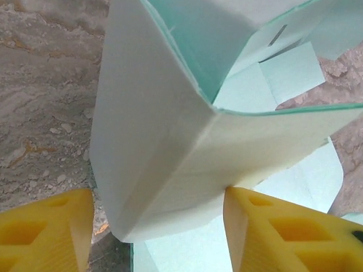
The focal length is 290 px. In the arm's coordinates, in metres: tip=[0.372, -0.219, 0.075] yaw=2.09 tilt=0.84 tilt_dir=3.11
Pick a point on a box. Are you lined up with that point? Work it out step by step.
Box: at (157, 105)
Going straight down, the gripper lands at: (157, 204)
Offset right in the picture ≈ -0.017 m
Offset up in the picture ≈ 0.026 m
Picture right, in the arm's axes = (cos(yaw), sin(yaw)) = (cos(2.09), sin(2.09)) = (-0.496, 0.868)
Picture up, in the arm's axes = (-sin(yaw), cos(yaw)) = (-0.868, -0.496)
Move = offset right · picture right + offset up · picture up = -0.017 · (-0.496, 0.868) + 0.026 · (-0.868, -0.496) = (-0.014, -0.028) m
Goal = tip + move = (0.372, -0.219) + (-0.014, -0.028) = (0.358, -0.247) m
Length of the move = √((-0.014)² + (-0.028)²) = 0.031 m
Lined up (within 0.02 m)? 0.031 ≥ 0.02, so no
